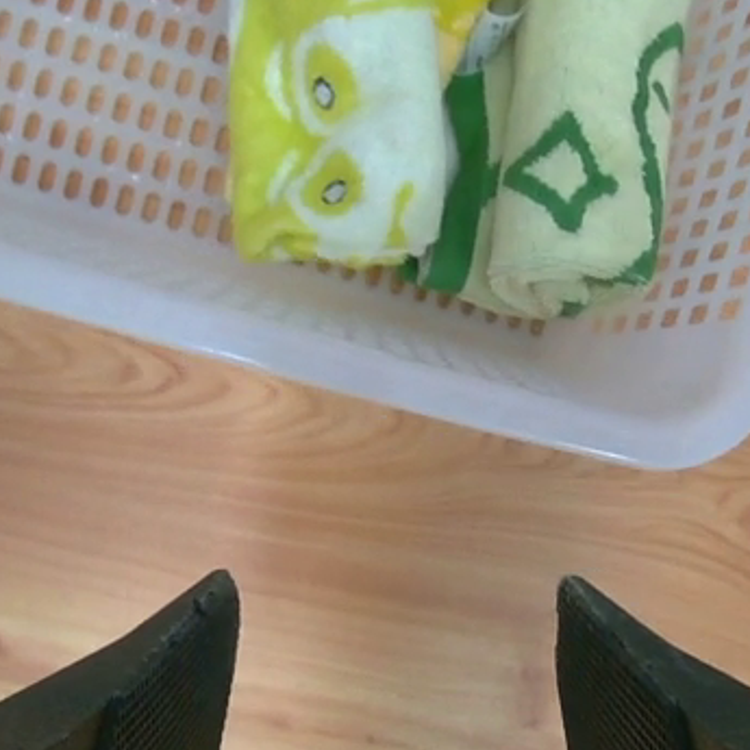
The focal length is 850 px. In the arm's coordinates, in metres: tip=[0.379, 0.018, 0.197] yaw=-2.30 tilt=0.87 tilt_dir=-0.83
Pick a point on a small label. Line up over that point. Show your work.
Small label: pixel (490, 33)
Where the gripper would land: (343, 546)
Error right in the picture ≈ 0.045 m
Error up in the picture ≈ 0.175 m
Picture right, in the arm's axes = (cos(yaw), sin(yaw)) = (cos(-2.30), sin(-2.30)) = (-0.666, -0.746)
Picture up, in the arm's axes = (-sin(yaw), cos(yaw)) = (0.746, -0.666)
Move = error right × picture right + error up × picture up = 0.045 × (-0.666, -0.746) + 0.175 × (0.746, -0.666) = (0.101, -0.150) m
Target = tip + move = (0.379, 0.018) + (0.101, -0.150) = (0.480, -0.132) m
Length of the move = √(0.101² + (-0.150)²) = 0.181 m
Already lined up (within 0.02 m)? 0.181 ≥ 0.02, so no
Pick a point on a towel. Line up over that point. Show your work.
Towel: pixel (335, 114)
Where the gripper would land: (343, 546)
Error right in the picture ≈ -0.006 m
Error up in the picture ≈ 0.141 m
Picture right, in the arm's axes = (cos(yaw), sin(yaw)) = (cos(-2.30), sin(-2.30)) = (-0.666, -0.746)
Picture up, in the arm's axes = (-sin(yaw), cos(yaw)) = (0.746, -0.666)
Move = error right × picture right + error up × picture up = -0.006 × (-0.666, -0.746) + 0.141 × (0.746, -0.666) = (0.109, -0.089) m
Target = tip + move = (0.379, 0.018) + (0.109, -0.089) = (0.488, -0.071) m
Length of the move = √(0.109² + (-0.089)²) = 0.141 m
Already lined up (within 0.02 m)? 0.141 ≥ 0.02, so no
